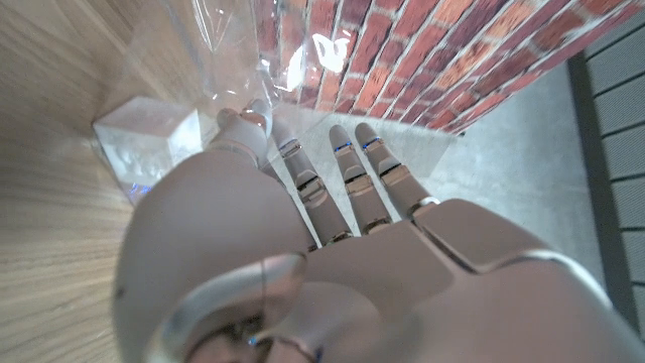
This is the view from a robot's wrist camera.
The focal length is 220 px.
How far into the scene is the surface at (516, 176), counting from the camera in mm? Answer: 1026 mm.
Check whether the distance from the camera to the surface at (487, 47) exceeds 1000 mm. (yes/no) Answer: no
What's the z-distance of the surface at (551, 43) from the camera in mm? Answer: 541 mm or so.
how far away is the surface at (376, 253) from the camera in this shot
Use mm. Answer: It's about 64 mm away.
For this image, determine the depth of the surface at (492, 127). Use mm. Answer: About 1059 mm from the camera.
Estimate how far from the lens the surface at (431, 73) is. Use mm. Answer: Close to 668 mm.
